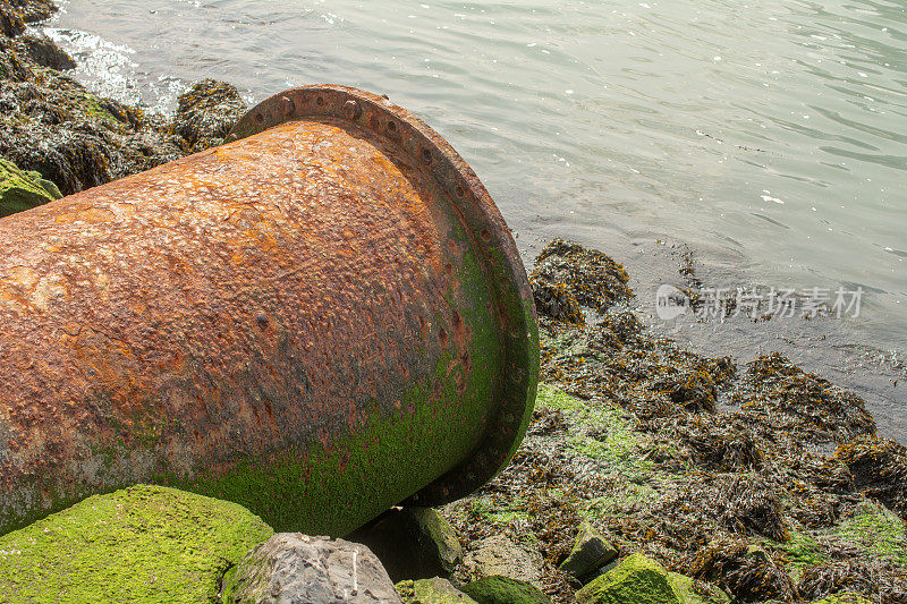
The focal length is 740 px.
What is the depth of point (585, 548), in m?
3.396
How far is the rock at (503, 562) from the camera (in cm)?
343.0
